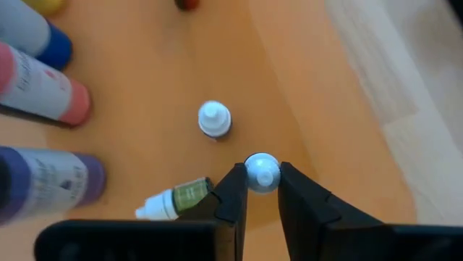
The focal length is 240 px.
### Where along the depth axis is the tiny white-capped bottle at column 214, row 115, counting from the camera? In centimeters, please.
Roughly 11.6 cm from the viewpoint.

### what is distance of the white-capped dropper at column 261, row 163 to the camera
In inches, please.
Close to 3.7 in.

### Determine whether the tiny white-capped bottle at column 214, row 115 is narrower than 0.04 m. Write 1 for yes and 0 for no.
1

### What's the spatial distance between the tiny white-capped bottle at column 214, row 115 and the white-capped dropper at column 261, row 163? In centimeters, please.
Around 3.7 cm, point to point.

